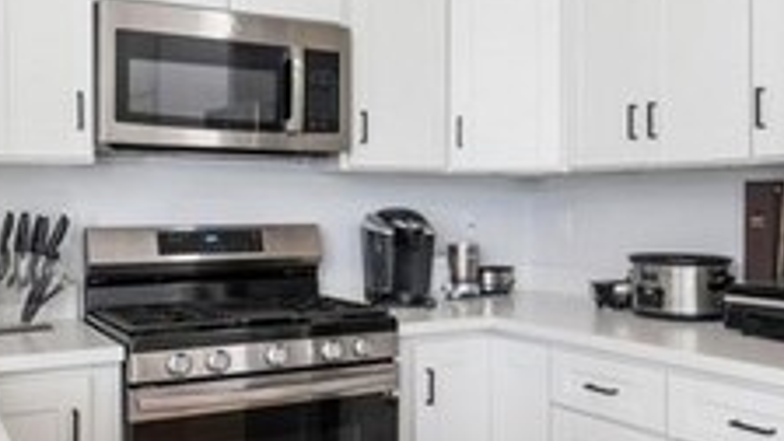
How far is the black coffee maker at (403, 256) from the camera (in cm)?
324.4
